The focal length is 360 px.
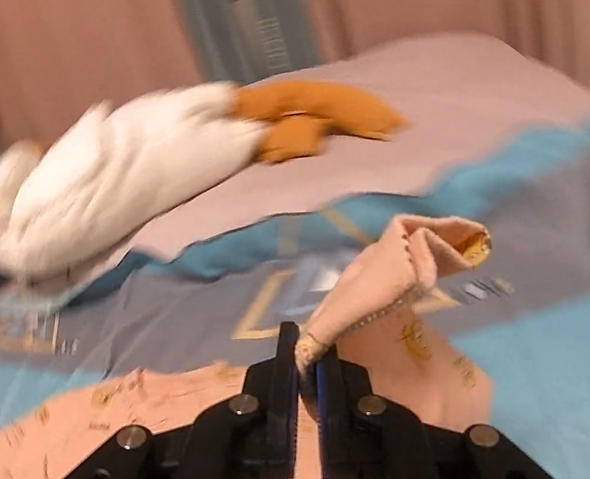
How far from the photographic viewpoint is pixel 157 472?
0.06m

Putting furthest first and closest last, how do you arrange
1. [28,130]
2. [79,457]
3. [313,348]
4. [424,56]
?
1. [28,130]
2. [424,56]
3. [79,457]
4. [313,348]

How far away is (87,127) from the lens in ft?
1.80

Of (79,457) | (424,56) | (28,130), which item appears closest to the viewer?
(79,457)

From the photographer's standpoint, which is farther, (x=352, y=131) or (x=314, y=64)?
(x=314, y=64)

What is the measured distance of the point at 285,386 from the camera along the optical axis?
0.09 metres

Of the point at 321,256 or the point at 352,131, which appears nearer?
the point at 321,256

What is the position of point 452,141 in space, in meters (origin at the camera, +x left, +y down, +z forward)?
(-0.243, -0.153, 0.508)

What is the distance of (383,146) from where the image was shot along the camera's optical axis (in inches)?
22.31

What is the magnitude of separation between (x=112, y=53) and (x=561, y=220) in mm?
1315

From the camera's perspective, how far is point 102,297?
1.773ft

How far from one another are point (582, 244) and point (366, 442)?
41.0cm

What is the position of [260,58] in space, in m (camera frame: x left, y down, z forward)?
(0.113, -0.574, 1.040)

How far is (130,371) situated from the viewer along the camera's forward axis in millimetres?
407

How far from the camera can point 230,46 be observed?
101.5 centimetres

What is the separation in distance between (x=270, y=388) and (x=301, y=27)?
1120mm

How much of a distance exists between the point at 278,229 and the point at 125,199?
0.24 meters

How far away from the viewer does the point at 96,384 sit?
0.39 meters

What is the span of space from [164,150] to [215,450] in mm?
522

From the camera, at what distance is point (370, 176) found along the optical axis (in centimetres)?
45.4

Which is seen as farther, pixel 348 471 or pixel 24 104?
pixel 24 104

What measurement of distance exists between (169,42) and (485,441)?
124.6cm

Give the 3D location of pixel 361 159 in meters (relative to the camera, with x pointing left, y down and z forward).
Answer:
(-0.103, -0.124, 0.545)
